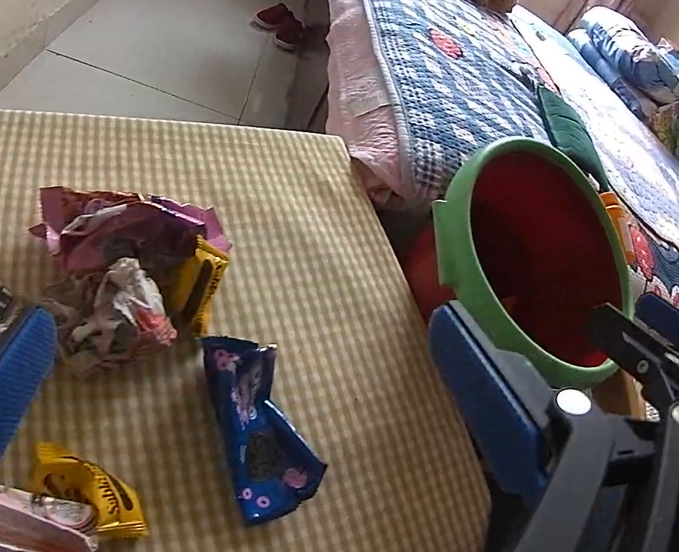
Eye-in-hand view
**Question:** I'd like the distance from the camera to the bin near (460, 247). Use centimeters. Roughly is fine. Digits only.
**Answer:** 36

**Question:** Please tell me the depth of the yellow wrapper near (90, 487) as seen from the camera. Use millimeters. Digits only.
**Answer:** 201

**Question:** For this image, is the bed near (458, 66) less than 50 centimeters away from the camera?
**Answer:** No

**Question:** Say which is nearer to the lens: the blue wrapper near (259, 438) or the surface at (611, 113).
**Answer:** blue wrapper near (259, 438)

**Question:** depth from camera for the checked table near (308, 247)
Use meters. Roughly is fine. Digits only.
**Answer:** 0.41

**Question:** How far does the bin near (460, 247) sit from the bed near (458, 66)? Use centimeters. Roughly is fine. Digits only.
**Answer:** 53

